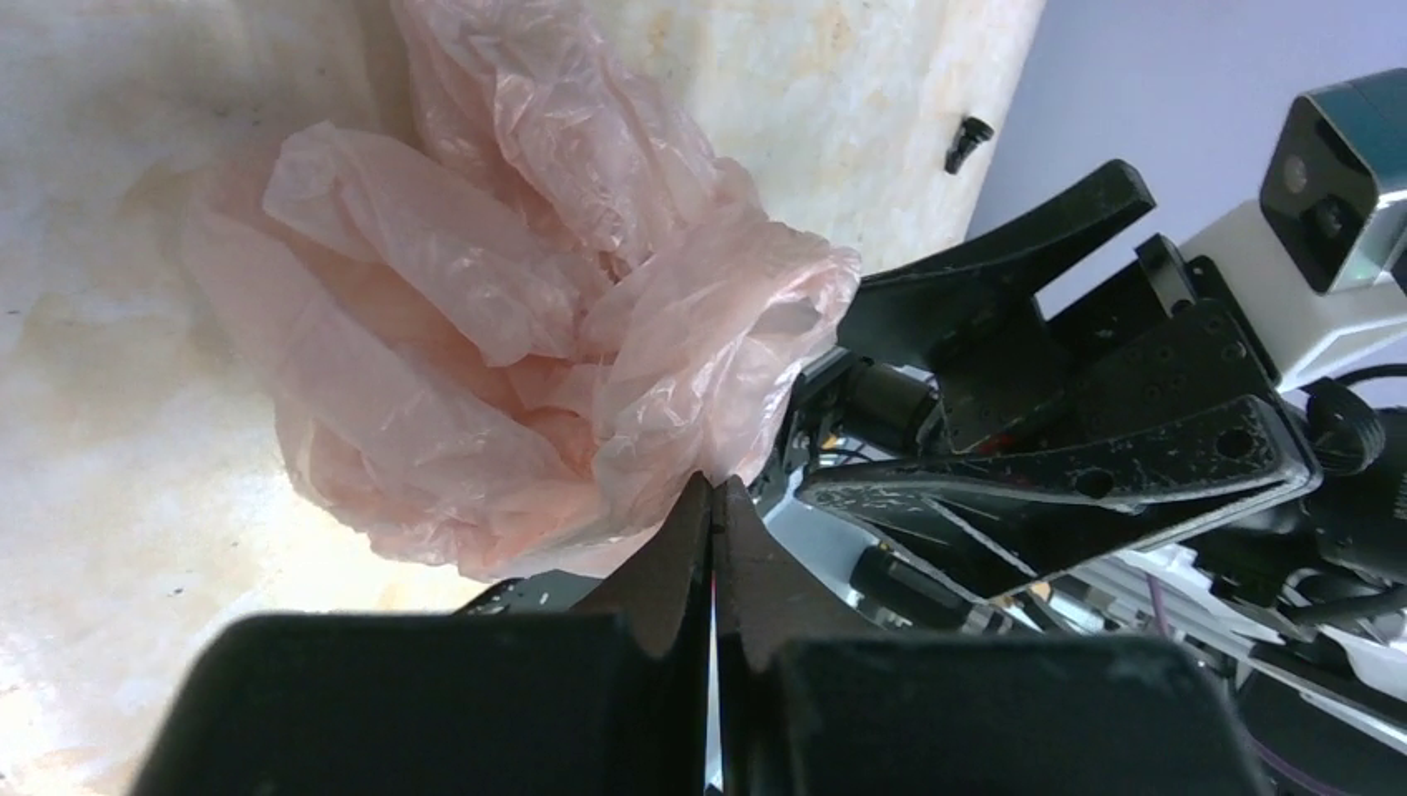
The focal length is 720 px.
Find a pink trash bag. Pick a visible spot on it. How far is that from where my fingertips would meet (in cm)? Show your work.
Where the fingertips would meet: at (715, 491), depth ≈ 14.9 cm
Pink trash bag: at (525, 307), depth ≈ 15.0 cm
Ahead = object depth − fingertip depth = 15.0 − 14.9 = 0.1 cm
Right of the fingertips ≈ -4.0 cm
Down from the fingertips ≈ -3.8 cm
Distance = √(ahead² + right² + down²) = √(0.1² + (-4.0)² + (-3.8)²) = 5.5 cm
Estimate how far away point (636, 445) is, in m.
0.131
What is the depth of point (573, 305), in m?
0.152
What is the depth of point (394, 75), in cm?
17.2
